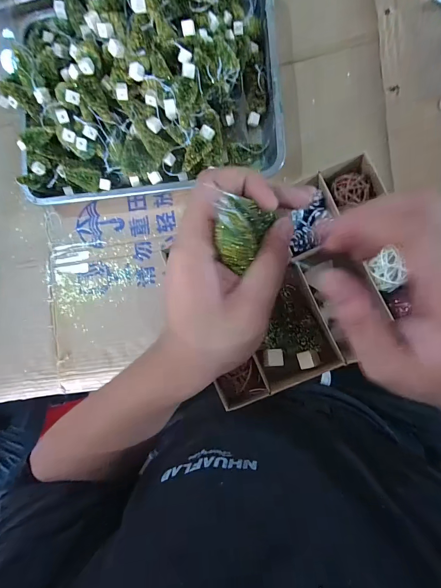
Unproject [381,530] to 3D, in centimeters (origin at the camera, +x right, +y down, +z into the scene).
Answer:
(9.3, 13.8, 18.3)

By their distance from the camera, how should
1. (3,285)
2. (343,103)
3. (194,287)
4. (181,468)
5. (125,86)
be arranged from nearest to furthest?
(194,287)
(181,468)
(125,86)
(343,103)
(3,285)

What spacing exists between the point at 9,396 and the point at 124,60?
58.8cm

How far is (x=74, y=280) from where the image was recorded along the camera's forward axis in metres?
0.570

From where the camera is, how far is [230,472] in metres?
0.222

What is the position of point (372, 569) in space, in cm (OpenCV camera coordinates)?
(7.8, 14.2, 16.2)

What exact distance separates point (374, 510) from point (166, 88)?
1.683 ft

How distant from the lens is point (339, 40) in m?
0.540

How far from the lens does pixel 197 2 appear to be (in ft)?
1.471

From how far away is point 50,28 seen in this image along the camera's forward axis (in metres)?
0.550

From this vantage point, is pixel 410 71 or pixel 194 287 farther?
pixel 410 71

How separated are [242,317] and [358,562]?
14.3 centimetres

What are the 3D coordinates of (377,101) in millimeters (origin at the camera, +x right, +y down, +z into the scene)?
(245, -301, 514)

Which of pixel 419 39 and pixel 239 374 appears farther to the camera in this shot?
pixel 419 39

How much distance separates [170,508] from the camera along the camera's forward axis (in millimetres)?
213

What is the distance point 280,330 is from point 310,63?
0.502 m

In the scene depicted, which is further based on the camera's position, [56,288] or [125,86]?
[56,288]

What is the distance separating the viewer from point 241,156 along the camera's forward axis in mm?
530

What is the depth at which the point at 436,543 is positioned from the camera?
0.580 ft

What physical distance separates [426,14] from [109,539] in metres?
0.759

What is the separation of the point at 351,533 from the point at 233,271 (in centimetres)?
16.6

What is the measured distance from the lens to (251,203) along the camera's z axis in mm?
185

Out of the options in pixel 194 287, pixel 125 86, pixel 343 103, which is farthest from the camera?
pixel 343 103
